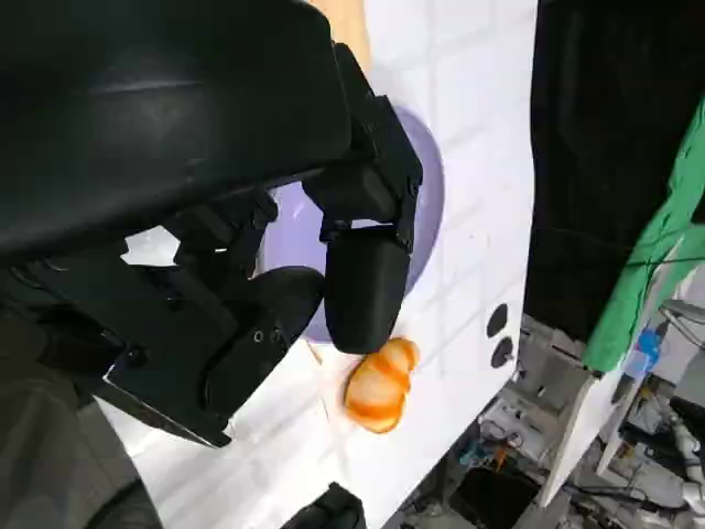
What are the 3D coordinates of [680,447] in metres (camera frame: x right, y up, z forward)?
(1.422, -0.806, 1.893)

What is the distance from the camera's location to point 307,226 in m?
0.331

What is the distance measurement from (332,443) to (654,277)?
827mm

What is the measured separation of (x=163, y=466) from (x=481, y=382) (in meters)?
0.514

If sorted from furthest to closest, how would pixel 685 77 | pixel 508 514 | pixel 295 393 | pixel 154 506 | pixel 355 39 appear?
1. pixel 508 514
2. pixel 685 77
3. pixel 295 393
4. pixel 154 506
5. pixel 355 39

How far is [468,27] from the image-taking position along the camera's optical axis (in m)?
0.392

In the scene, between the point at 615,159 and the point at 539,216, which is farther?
the point at 539,216

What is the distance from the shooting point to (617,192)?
0.810 m

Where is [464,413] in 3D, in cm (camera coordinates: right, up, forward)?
(17.0, -23.7, 69.2)

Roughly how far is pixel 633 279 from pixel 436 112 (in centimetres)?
68.3

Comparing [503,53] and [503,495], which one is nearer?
[503,53]

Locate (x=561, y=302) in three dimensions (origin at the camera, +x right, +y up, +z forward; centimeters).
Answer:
(46.5, -8.3, 99.0)

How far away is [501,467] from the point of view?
2.394 m

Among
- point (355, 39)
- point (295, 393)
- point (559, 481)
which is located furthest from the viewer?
point (559, 481)

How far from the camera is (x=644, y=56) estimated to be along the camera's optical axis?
2.294 ft

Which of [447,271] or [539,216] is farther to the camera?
[539,216]

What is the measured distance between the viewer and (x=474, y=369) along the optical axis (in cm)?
65.9

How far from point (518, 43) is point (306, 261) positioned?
33.4 cm

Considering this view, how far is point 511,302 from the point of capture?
2.210 feet

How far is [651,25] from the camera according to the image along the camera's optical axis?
679mm

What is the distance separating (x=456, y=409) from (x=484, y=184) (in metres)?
0.355

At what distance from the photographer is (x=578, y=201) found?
0.867 m

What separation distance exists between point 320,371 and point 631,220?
0.711 meters
